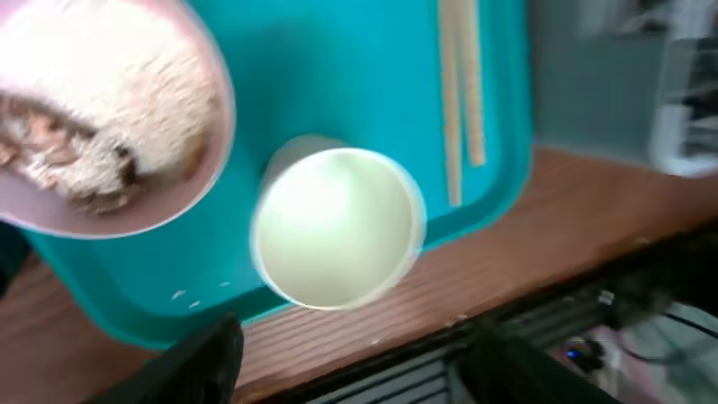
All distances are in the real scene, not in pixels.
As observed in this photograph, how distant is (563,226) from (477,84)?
0.519 ft

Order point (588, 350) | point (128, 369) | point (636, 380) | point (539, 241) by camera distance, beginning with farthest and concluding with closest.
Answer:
point (588, 350) → point (636, 380) → point (539, 241) → point (128, 369)

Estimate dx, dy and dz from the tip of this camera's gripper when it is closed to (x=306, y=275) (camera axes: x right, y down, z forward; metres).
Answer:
(-0.025, 0.002, 0.084)

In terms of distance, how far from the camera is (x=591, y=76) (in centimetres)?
20.4

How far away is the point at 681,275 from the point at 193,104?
1.411 ft

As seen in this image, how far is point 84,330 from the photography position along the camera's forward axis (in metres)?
0.231

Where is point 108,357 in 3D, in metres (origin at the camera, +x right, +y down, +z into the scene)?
(-0.169, 0.103, 0.242)

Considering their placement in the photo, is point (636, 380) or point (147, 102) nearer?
point (147, 102)

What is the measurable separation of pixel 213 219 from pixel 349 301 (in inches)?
4.29

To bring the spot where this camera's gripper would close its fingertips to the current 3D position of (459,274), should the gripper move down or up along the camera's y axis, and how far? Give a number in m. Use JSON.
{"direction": "down", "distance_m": 0.025}

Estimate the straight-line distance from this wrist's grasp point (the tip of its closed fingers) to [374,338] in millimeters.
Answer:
221

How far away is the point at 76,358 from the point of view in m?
0.236

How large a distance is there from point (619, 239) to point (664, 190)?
59 mm

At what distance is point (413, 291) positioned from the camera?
0.295 metres

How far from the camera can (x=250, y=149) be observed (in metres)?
0.219

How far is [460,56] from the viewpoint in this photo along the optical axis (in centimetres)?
23.2

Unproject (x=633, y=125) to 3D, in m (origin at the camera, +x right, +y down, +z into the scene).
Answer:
(0.144, -0.041, 0.190)

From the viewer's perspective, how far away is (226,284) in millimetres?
245

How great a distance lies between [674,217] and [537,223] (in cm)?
16.3

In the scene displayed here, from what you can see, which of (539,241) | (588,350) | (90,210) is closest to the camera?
(90,210)

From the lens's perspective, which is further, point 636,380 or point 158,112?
point 636,380

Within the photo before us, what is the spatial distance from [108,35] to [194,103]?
0.147 feet

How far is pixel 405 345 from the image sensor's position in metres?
0.313

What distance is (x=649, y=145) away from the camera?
18.5cm

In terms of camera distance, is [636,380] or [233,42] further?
[636,380]

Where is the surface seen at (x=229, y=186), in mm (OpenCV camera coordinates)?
(-80, -10, 223)

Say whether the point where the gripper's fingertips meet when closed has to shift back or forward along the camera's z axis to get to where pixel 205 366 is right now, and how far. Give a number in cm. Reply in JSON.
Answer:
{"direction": "back", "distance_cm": 2.1}
